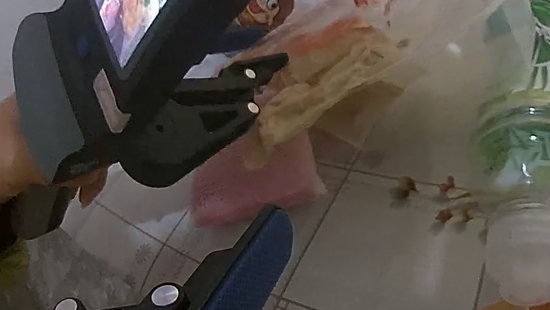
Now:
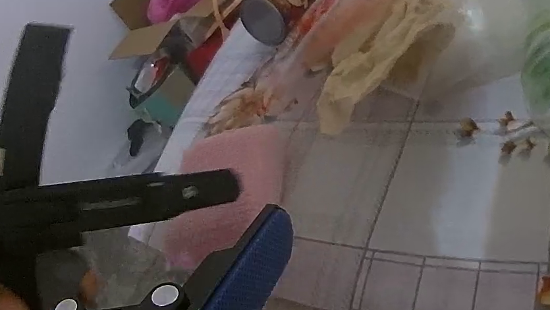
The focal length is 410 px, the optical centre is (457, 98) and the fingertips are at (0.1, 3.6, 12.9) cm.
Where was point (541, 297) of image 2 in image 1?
out of view
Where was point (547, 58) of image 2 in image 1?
[498, 131]
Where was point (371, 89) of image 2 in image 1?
[296, 133]
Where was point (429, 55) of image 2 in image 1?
[377, 104]
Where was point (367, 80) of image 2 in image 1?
[294, 123]
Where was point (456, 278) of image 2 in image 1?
out of view
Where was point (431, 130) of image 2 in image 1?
[368, 183]
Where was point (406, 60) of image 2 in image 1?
[341, 109]
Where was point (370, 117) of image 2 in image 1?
[306, 157]
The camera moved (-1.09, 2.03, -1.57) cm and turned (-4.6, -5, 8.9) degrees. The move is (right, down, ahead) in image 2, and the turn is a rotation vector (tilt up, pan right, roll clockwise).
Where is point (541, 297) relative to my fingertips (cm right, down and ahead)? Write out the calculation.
Match in image 1: out of view, so can't triangulate
Estimated depth ≈ 18.5 cm
Right of the camera ≈ 4.2 cm
Down from the camera ≈ 10.0 cm
From the fingertips = (right, down, depth) − fingertips = (4.2, 10.0, 18.5) − (0.1, 3.6, 12.9) = (4.1, 6.4, 5.6) cm
Between the fingers? no
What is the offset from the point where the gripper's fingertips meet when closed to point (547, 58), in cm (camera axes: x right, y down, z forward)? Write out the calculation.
Match in image 1: (498, 131)
Lens distortion: small
Without the rotation = (498, 131) rotated by (4.6, 5, -8.9) degrees = (536, 89)
Shift in y = 89 − 58 = 31 px
Pixels from centre = 89 − 98 = -9 px
Depth = (focal length × move down − pixels from centre × move ahead) ÷ shift = (410 × 2.03 − (-9) × (-1.57)) ÷ 31 = (832.3 − 14.13) ÷ 31 = 818.17 ÷ 31 = 26.4 cm
Right of the camera ≈ 5.9 cm
Down from the camera ≈ -2.7 cm
From the fingertips = (right, down, depth) − fingertips = (5.9, -2.7, 26.4) − (0.1, 3.6, 12.9) = (5.8, -6.3, 13.5) cm
Between the fingers? no
